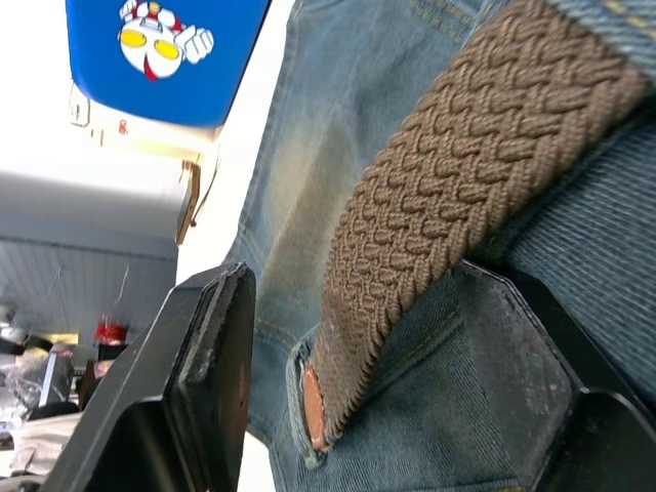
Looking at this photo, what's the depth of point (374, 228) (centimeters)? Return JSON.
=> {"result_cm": 9.7}
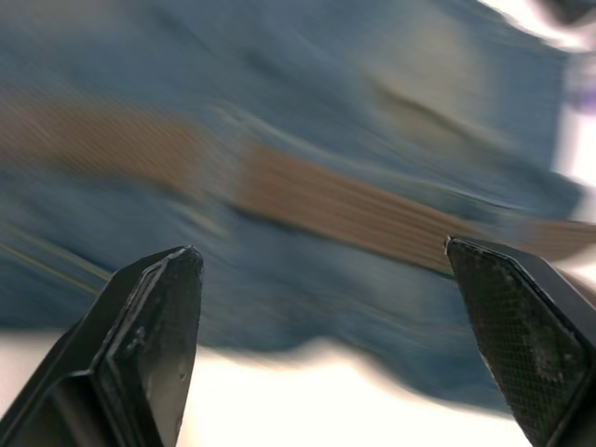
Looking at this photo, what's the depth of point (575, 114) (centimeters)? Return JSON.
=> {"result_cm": 35.4}
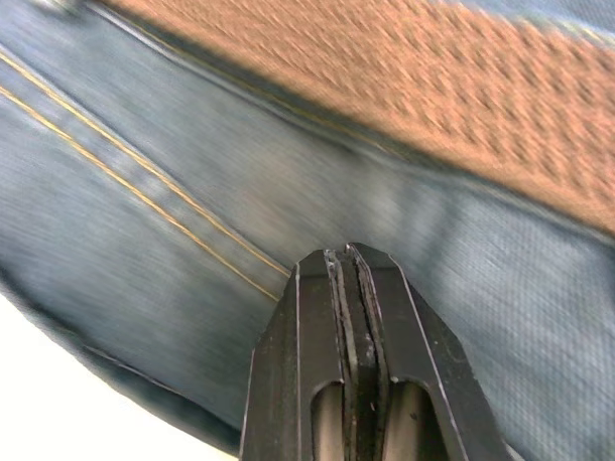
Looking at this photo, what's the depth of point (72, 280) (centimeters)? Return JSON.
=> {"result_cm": 9.9}
